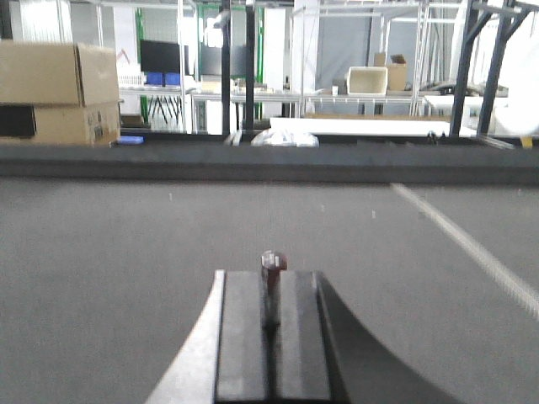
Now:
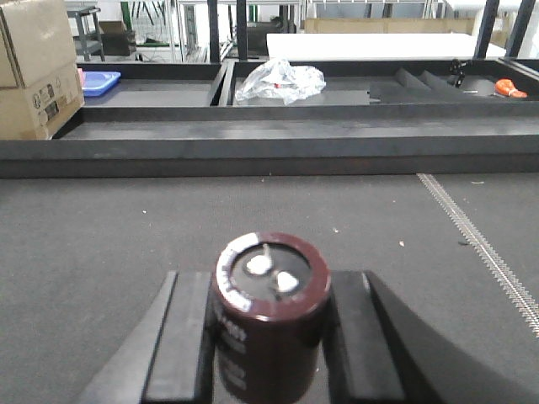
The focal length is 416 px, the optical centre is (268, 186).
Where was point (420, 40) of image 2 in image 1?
[403, 123]
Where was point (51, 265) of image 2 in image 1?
[99, 216]
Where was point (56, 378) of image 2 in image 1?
[108, 263]
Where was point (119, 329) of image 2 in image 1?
[154, 244]
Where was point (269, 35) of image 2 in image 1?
[272, 118]
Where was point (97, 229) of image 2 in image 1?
[133, 202]
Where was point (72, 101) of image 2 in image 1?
[112, 131]
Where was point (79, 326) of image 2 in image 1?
[124, 242]
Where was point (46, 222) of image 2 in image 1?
[93, 198]
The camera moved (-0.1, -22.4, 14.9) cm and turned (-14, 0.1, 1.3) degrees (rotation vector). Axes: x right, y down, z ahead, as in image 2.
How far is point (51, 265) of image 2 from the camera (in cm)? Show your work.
Same point in image 1: (99, 216)
Lens distortion: small
With the camera's turn undone = (99, 216) rotated by (14, -0.1, -1.3) degrees = (96, 117)
Parallax in y = 117 - 265 = -148 px
Pixels from centre = 117 - 186 = -69 px
Depth = (focal length × move down - pixels from centre × move ahead) / parallax = (416 × (-22.4) - (-69) × 14.9) / (-148) = (-9318.4 - (-1028.1)) / (-148) = -8290.3 / (-148) = 56.0 cm
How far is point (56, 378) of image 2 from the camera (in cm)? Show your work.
Same point in image 1: (108, 263)
Lens distortion: small
With the camera's turn undone = (108, 263) rotated by (14, -0.1, -1.3) degrees = (110, 164)
Parallax in y = 164 - 378 = -214 px
Pixels from centre = 164 - 186 = -22 px
Depth = (focal length × move down - pixels from centre × move ahead) / parallax = (416 × (-22.4) - (-22) × 14.9) / (-214) = (-9318.4 - (-327.8)) / (-214) = -8990.6 / (-214) = 42.0 cm
